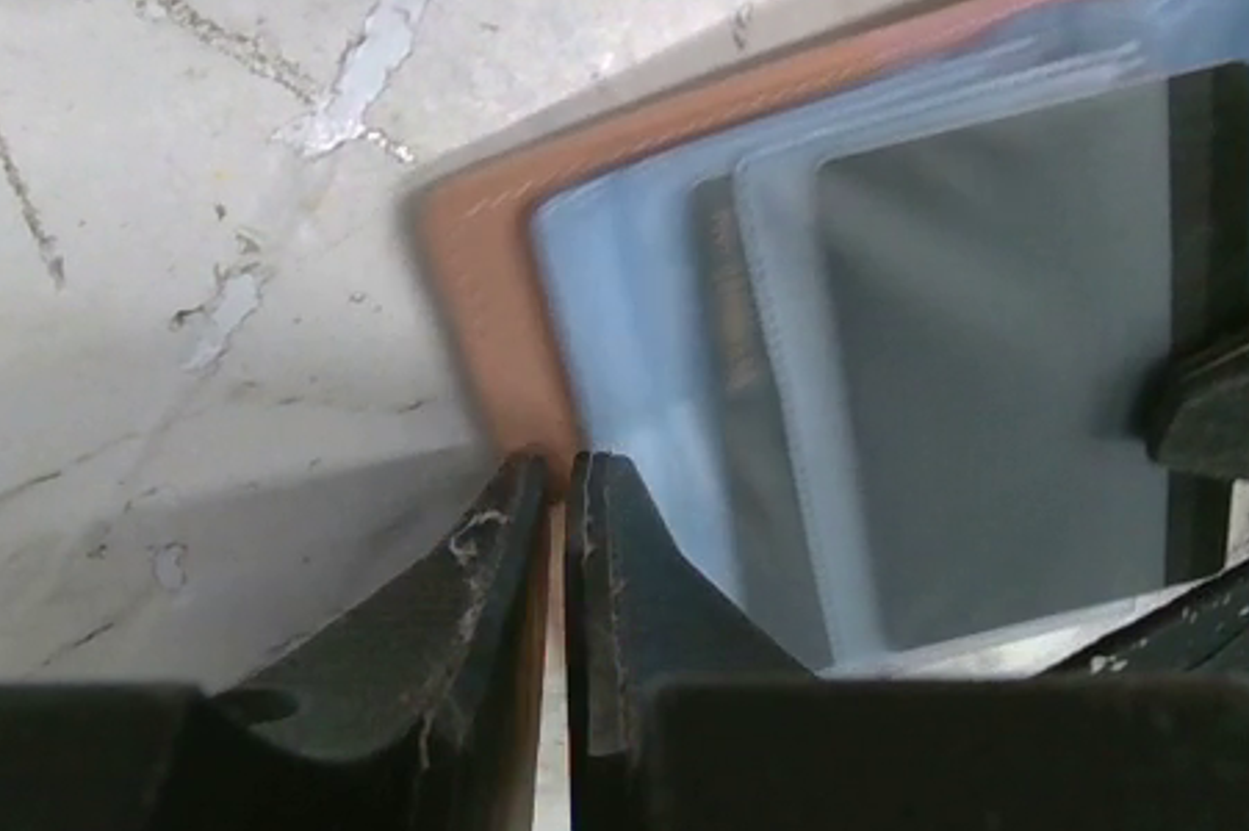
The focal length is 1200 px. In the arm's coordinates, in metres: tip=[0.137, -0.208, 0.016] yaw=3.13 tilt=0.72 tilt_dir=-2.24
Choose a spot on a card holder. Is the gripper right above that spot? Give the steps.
Card holder: at (480, 272)
Going straight down, the gripper lands at: (540, 454)
Error right in the image ≈ -0.008 m
Error up in the image ≈ 0.027 m
Image right, in the arm's axes = (cos(yaw), sin(yaw)) = (cos(3.13), sin(3.13)) = (-1.000, 0.012)
Image up, in the arm's axes = (-sin(yaw), cos(yaw)) = (-0.012, -1.000)
Move = error right × image right + error up × image up = -0.008 × (-1.000, 0.012) + 0.027 × (-0.012, -1.000) = (0.008, -0.027) m
Goal = tip + move = (0.137, -0.208) + (0.008, -0.027) = (0.145, -0.235) m
Length of the move = √(0.008² + (-0.027)²) = 0.028 m
Lined up (within 0.02 m)? 0.028 ≥ 0.02, so no
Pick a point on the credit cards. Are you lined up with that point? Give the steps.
Credit cards: at (992, 339)
Going straight down, the gripper lands at: (540, 454)
Error right in the image ≈ 0.056 m
Error up in the image ≈ 0.014 m
Image right, in the arm's axes = (cos(yaw), sin(yaw)) = (cos(3.13), sin(3.13)) = (-1.000, 0.012)
Image up, in the arm's axes = (-sin(yaw), cos(yaw)) = (-0.012, -1.000)
Move = error right × image right + error up × image up = 0.056 × (-1.000, 0.012) + 0.014 × (-0.012, -1.000) = (-0.056, -0.013) m
Goal = tip + move = (0.137, -0.208) + (-0.056, -0.013) = (0.081, -0.221) m
Length of the move = √((-0.056)² + (-0.013)²) = 0.057 m
Lined up (within 0.02 m)? 0.057 ≥ 0.02, so no
